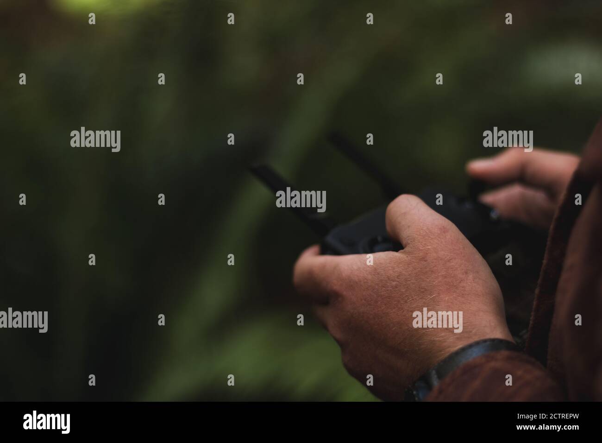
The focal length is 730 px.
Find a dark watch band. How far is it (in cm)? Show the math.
Pixel: (453, 364)
Opposite edges: (404, 397), (507, 340)
Apparent span = √((507 − 404)² + (397 − 340)²) = 118 px
True span ≈ 6.2 cm
Depth = focal length × true span / apparent span = 730 × 6.2 / 118 = 38.4 cm
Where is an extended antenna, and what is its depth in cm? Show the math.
Pixel: (301, 212)
Opposite edges: (253, 166), (329, 231)
Apparent span = √((329 − 253)² + (231 − 166)²) = 100 px
True span ≈ 6.7 cm
Depth = focal length × true span / apparent span = 730 × 6.7 / 100 = 48.9 cm
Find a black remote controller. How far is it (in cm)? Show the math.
Pixel: (373, 222)
Opposite edges: (250, 169), (529, 232)
Apparent span = √((529 − 250)² + (232 − 169)²) = 286 px
True span ≈ 18.9 cm
Depth = focal length × true span / apparent span = 730 × 18.9 / 286 = 48.2 cm
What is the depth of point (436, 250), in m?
0.406
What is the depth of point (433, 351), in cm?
39.0
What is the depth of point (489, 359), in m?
0.367
